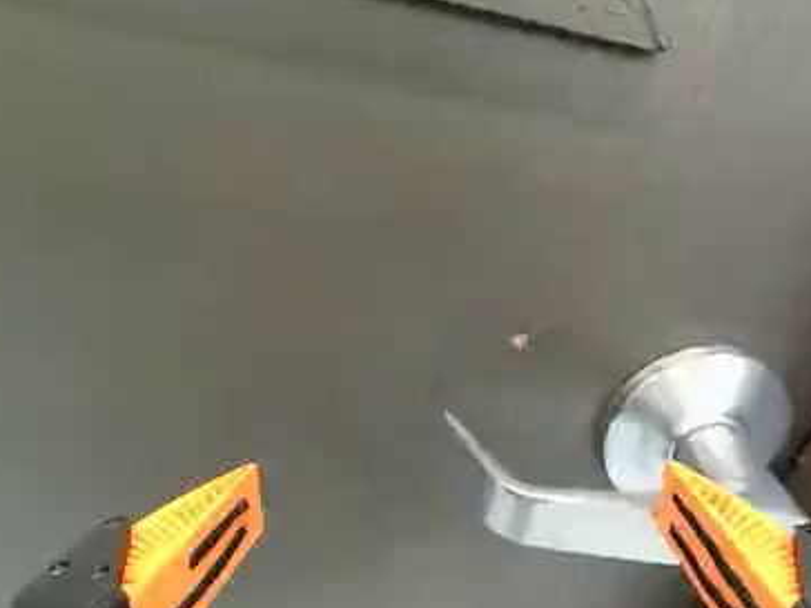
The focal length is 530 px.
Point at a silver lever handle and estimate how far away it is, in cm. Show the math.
Position in the image: (709, 410)
Edge pixels: (615, 400), (658, 562)
Size in the image = sqrt((658 - 615)**2 + (562 - 400)**2) = 168 px
Real size ~ 6.9 cm
Depth = focal length * real size / size in the image = 530 * 6.9 / 168 = 21.8 cm
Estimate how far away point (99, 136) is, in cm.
17.5
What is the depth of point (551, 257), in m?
0.202
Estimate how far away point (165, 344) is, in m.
0.206
